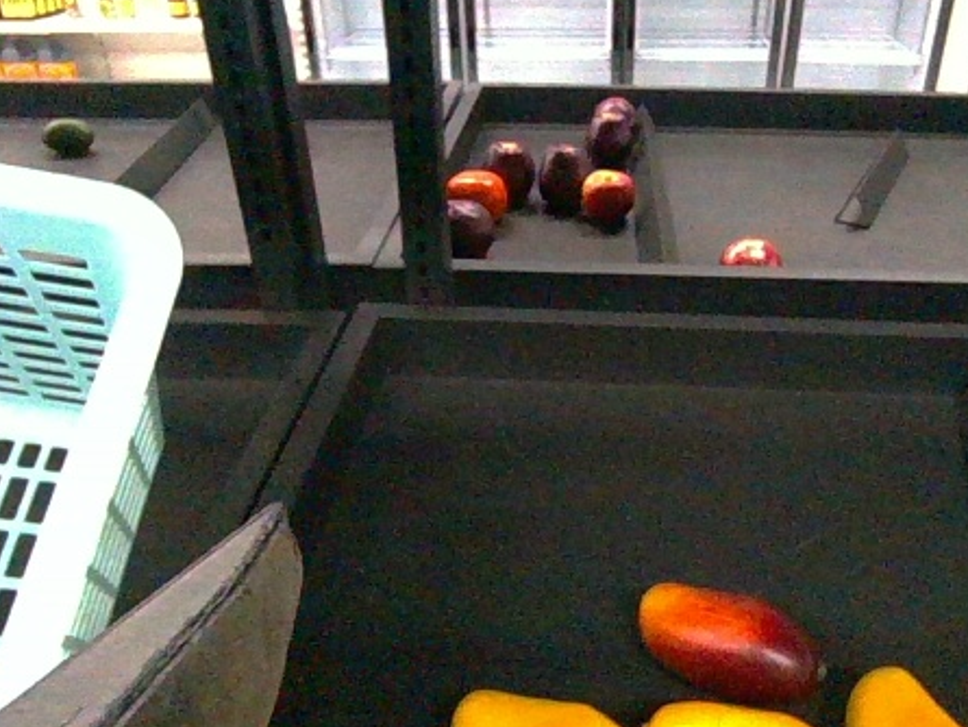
Along the viewing direction, how far away is the basket @ (22, 284)? (Unit: centimeters)
36.1 cm.

Quick one: lateral offset from the jaws to the basket @ (22, 284)? (Unit: centimeters)
Left: 23.7 cm.

